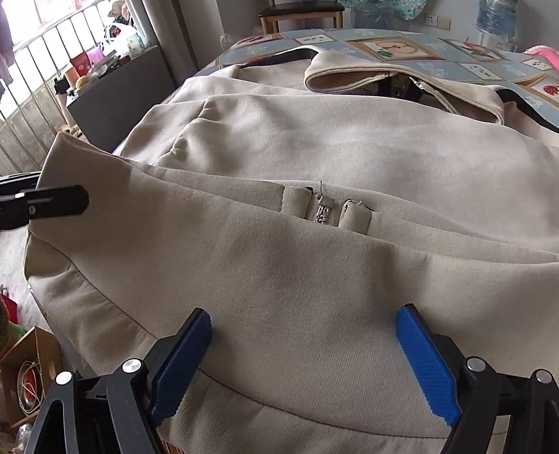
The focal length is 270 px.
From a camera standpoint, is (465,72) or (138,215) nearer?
(138,215)

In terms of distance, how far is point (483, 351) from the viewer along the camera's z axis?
0.08 meters

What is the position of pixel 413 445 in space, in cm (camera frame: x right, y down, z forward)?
(5.2, 8.8, 7.1)

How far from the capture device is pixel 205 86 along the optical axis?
277 mm

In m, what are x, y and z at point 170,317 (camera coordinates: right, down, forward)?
(-0.055, 0.044, 0.121)

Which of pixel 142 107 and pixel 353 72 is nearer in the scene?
pixel 353 72

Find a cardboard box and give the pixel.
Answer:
(29, 372)

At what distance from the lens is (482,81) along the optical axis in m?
0.26

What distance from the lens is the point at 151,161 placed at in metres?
0.20

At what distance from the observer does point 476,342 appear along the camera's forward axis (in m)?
0.09

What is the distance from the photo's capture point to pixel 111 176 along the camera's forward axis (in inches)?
6.39

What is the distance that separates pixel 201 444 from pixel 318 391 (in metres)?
0.06

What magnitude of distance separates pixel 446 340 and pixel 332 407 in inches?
2.06

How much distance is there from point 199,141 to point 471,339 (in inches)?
8.54

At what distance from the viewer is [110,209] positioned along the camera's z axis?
157 millimetres

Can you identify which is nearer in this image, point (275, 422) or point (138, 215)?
point (275, 422)

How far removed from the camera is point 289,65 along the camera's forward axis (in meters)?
0.29

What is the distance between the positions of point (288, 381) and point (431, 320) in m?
0.07
